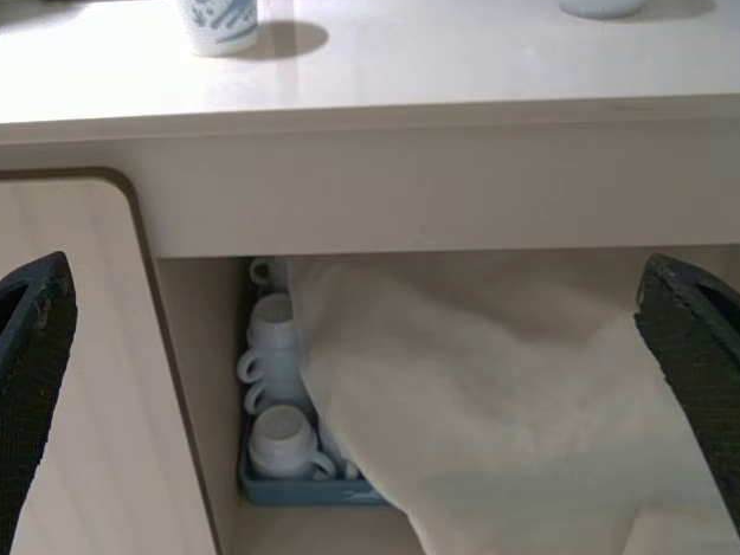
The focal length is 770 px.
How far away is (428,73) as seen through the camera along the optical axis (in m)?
0.474

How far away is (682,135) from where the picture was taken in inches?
18.01

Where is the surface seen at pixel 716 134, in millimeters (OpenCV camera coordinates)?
(195, -81, 458)

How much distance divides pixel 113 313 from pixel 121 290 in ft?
0.075

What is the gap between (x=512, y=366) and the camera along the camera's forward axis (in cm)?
74.4

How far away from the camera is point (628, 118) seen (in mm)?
448

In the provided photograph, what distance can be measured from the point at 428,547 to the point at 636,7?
0.495m

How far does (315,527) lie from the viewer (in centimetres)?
78.6

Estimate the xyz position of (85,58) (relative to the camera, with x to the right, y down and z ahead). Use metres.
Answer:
(-0.196, -0.151, 0.516)

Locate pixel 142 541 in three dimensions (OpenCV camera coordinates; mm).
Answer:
(-210, 243, 680)

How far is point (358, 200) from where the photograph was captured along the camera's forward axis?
0.481m

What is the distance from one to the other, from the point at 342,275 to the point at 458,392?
0.537ft

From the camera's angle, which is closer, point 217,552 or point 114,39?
point 114,39

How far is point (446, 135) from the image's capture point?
0.454 metres

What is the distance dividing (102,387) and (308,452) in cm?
28.3

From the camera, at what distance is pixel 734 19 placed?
1.752ft

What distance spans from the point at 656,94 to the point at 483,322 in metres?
0.350

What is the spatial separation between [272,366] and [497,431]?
23.7 centimetres

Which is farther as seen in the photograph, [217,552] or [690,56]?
[217,552]

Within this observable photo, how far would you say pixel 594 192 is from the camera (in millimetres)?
480
